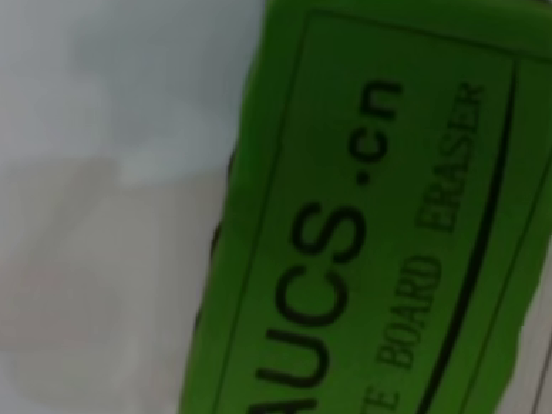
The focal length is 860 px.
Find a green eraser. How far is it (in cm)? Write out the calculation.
Pixel: (420, 110)
Edge pixels: (226, 202), (541, 269)
Apparent size = sqrt((541 - 226)^2 + (269 - 202)^2) = 322 px
Physical size ≈ 5.7 cm
Distance = focal length * physical size / apparent size = 860 * 5.7 / 322 = 15.2 cm
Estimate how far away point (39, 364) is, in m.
0.20
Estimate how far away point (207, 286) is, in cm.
16.0
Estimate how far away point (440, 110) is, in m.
0.15
